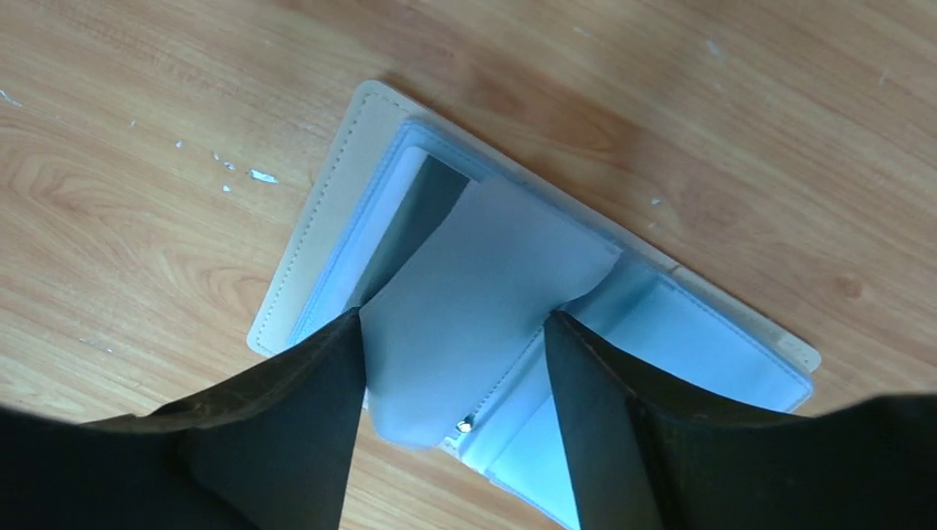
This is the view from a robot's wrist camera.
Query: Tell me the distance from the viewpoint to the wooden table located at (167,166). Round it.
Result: about 15 centimeters
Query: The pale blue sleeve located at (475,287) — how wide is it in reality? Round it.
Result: about 4 centimeters
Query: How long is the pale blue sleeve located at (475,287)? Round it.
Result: about 8 centimeters
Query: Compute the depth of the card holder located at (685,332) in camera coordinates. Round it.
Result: about 14 centimeters
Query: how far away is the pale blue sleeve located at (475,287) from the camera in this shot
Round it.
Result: about 13 centimeters
